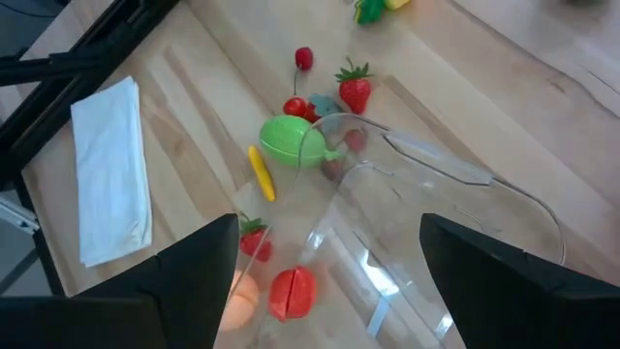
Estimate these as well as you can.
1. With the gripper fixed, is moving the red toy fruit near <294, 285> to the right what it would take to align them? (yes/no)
Yes.
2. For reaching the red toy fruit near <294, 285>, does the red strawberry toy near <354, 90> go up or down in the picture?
down
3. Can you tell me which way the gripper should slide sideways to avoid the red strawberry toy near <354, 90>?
left
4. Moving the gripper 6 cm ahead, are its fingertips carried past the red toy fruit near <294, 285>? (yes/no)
No.
